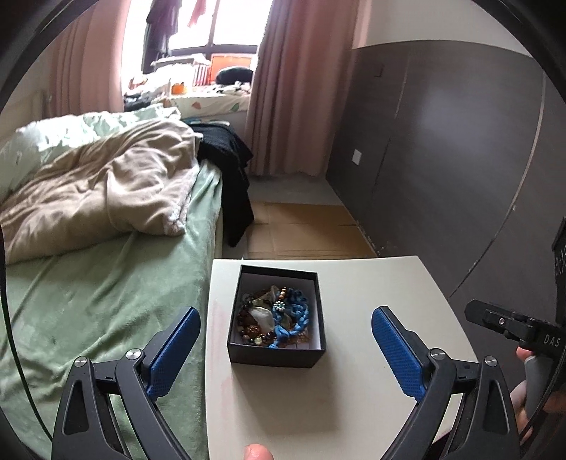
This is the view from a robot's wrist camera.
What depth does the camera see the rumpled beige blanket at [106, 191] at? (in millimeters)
The depth is 335 mm.
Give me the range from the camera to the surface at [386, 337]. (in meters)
0.088 m, roughly.
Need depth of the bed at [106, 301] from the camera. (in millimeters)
Looks like 250 mm.
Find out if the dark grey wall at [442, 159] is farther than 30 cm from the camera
yes
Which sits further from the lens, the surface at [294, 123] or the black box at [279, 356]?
The surface at [294, 123] is further.
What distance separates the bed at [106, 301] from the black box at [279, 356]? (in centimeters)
They're about 27.9 cm apart.
